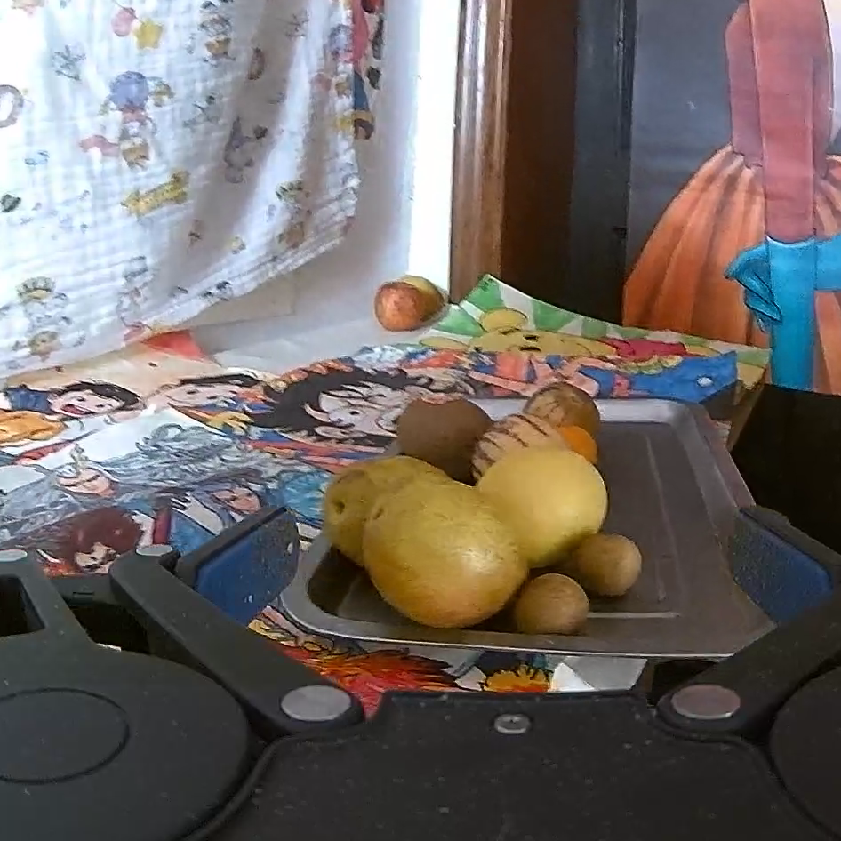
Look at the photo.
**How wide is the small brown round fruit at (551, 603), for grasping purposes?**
2.7 cm

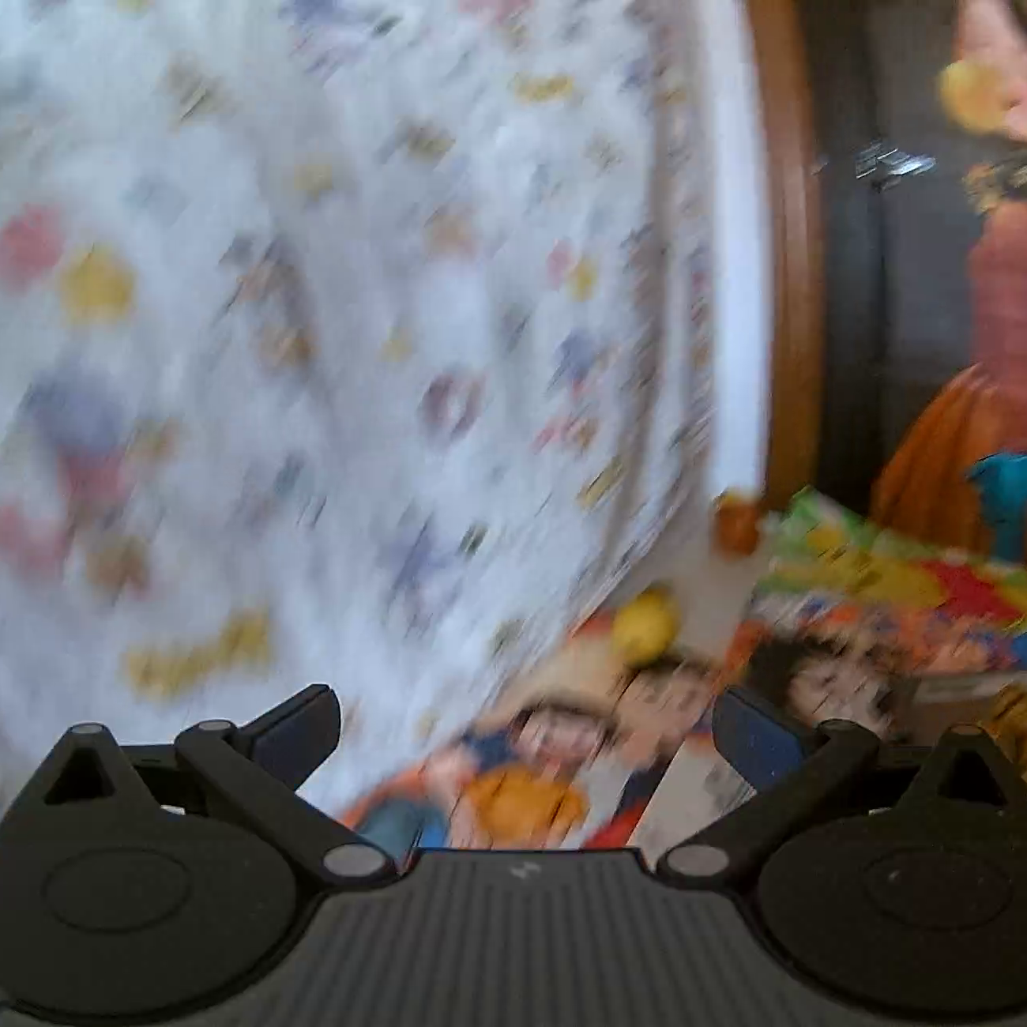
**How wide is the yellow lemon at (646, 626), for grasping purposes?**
6.2 cm

